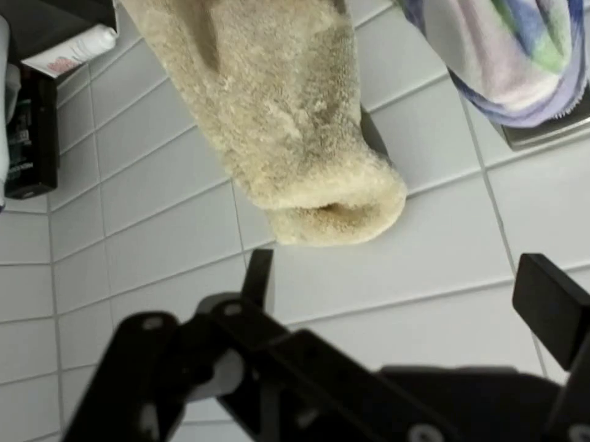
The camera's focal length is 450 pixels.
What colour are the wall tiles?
White or light grey
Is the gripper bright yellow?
No, the gripper is mostly black.
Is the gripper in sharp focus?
No, the gripper in the foreground looks blurry.
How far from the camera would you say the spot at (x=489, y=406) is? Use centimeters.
approximately 8.4 cm
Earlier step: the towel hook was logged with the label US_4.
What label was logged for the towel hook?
The towel hook was logged with the label US_4.
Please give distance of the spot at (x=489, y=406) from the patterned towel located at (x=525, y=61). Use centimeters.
approximately 16.6 cm
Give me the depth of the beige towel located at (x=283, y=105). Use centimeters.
approximately 27.8 cm
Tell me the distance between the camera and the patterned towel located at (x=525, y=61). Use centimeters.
approximately 19.5 cm
